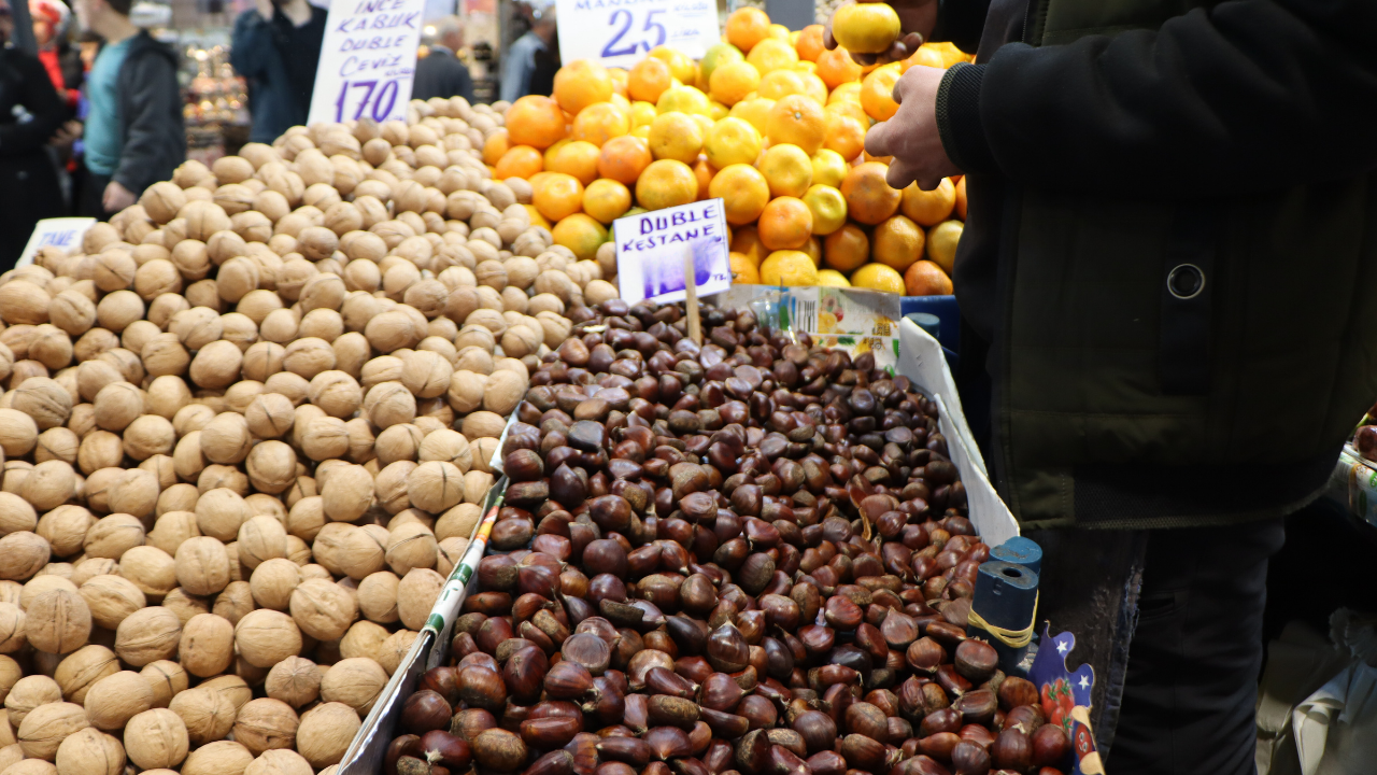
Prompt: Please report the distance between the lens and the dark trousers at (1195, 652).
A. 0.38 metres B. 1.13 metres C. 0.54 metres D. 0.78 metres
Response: B

